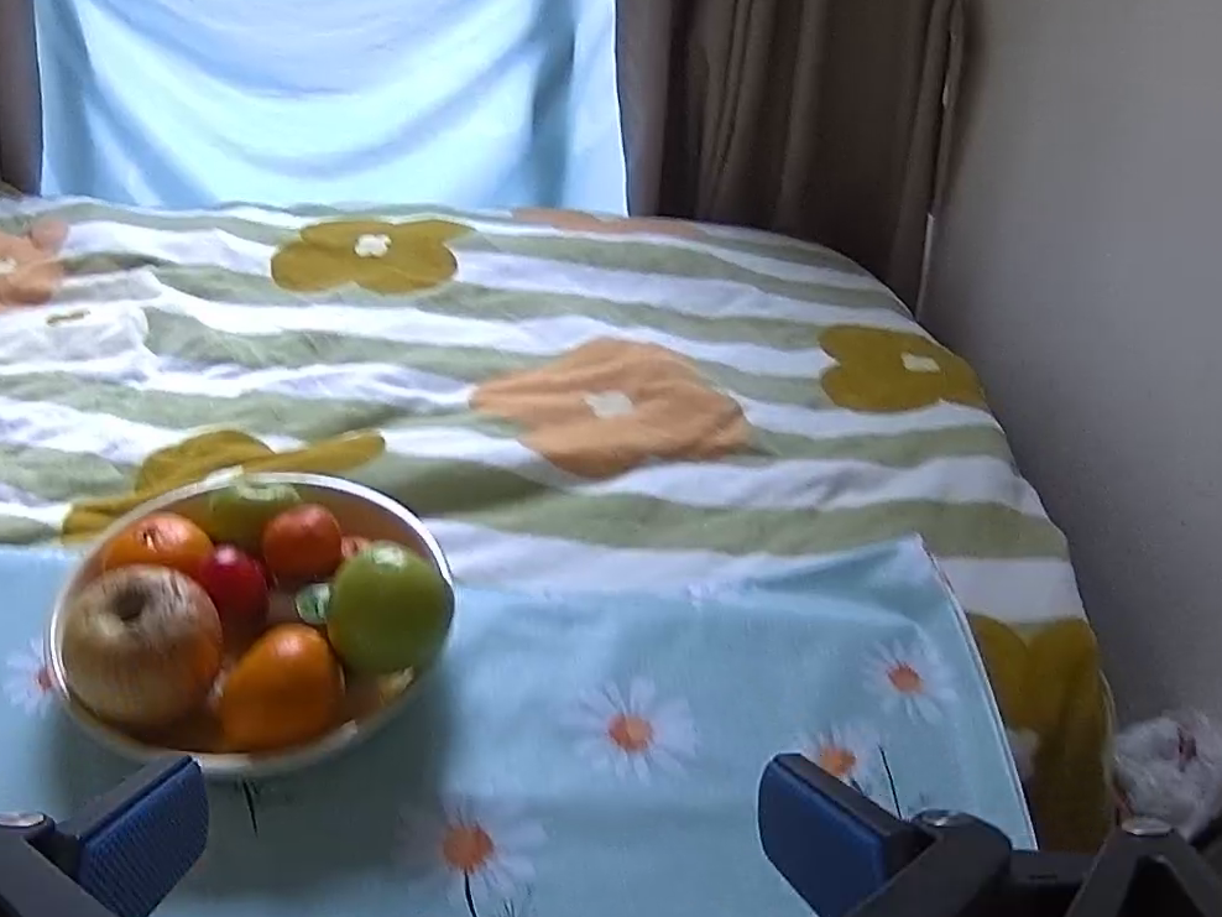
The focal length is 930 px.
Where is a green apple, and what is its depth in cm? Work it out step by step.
Position in the image: (391, 604)
Edges: (390, 542), (390, 672)
Span in pixels = 672 - 542 = 130 px
Physical span ≈ 5.5 cm
Depth = focal length * physical span / span in pixels = 930 * 5.5 / 130 = 39.3 cm
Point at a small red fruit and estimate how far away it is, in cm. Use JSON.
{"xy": [233, 576], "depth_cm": 41.9}
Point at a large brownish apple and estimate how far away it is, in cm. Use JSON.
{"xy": [144, 631], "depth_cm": 37.0}
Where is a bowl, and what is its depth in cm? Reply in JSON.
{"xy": [371, 515], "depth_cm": 48.9}
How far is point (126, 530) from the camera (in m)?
0.445
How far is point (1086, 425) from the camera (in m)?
0.951
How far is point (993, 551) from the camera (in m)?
0.741
